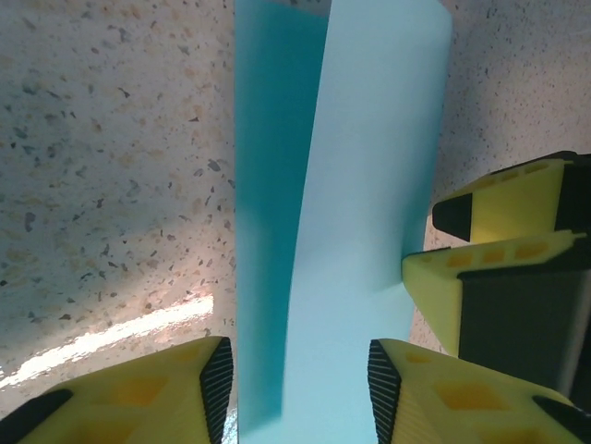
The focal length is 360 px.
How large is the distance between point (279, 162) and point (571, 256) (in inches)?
3.90

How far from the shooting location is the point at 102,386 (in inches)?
2.55

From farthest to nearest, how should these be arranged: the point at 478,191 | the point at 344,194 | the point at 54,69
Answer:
the point at 478,191
the point at 344,194
the point at 54,69

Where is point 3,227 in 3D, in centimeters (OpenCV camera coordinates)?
(-7.4, 0.1, 9.0)

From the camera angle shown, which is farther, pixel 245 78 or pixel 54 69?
pixel 245 78

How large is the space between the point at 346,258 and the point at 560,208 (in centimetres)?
10.5

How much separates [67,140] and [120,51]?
29mm

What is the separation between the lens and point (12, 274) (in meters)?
0.093

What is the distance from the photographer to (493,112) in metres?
0.235

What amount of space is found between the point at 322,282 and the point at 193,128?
0.084 m

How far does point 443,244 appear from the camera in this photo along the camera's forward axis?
22.6 cm

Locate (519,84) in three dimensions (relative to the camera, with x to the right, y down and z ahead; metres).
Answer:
(0.158, -0.096, 0.251)

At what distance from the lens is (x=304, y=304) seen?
0.157 meters

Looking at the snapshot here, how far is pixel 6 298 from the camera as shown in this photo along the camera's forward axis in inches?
3.69

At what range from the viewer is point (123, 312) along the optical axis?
113 millimetres

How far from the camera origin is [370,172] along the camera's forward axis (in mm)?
154

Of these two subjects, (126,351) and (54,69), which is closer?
(54,69)

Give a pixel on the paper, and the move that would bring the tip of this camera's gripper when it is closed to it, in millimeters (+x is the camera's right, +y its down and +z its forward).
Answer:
(365, 185), offset (29, -50, 61)
